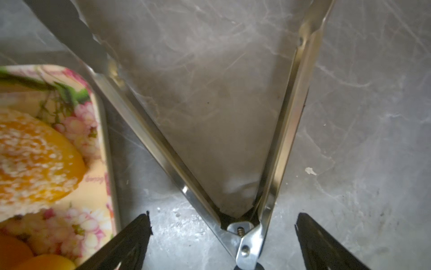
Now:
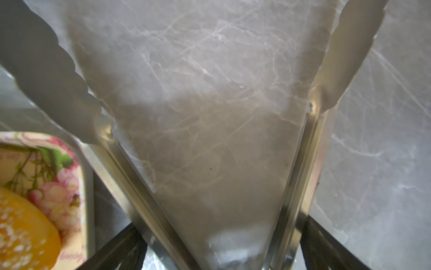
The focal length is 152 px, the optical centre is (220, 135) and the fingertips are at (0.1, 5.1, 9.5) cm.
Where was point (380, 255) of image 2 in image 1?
[364, 179]
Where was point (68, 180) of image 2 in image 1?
[84, 114]
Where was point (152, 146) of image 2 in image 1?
[154, 83]
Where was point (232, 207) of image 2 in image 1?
[229, 137]
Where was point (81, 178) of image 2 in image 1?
[95, 103]
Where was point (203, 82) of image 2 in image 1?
[196, 19]
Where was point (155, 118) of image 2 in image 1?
[155, 57]
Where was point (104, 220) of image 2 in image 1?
[118, 151]
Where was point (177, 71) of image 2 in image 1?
[172, 9]
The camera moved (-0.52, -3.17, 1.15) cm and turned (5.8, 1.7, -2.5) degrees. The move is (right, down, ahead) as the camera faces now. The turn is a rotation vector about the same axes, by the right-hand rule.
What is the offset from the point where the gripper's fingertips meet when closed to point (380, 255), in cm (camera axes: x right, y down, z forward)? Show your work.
Match in image 1: (364, 179)
Lens distortion: small
With the camera's turn undone = (364, 179) rotated by (-5.8, -1.7, 2.5) degrees = (358, 201)
Shift in y = 201 − 255 = -54 px
Pixels from centre = 201 − 135 = 66 px
Depth = (focal length × move down − pixels from centre × move ahead) ÷ shift = (152 × (-3.17) − 66 × 1.15) ÷ (-54) = (-481.84 − 75.9) ÷ (-54) = -557.74 ÷ (-54) = 10.3 cm
Right of the camera ≈ 10.9 cm
Down from the camera ≈ 7.6 cm
Offset = (right, down, depth) − fingertips = (10.9, 7.6, 10.3) − (0.1, 5.1, 9.5) = (10.8, 2.5, 0.8) cm
Would closing now pinch that exact spot? no
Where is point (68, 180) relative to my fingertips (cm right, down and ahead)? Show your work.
Match in image 1: (84, 114)
Lens distortion: small, but non-square pixels can throw off triangulation
Depth by eye ≈ 8.9 cm
Right of the camera ≈ -9.0 cm
Down from the camera ≈ 2.4 cm
Offset = (right, down, depth) − fingertips = (-9.0, 2.4, 8.9) − (0.1, 5.1, 9.5) = (-9.1, -2.7, -0.6) cm
Would closing now pinch that exact spot? no
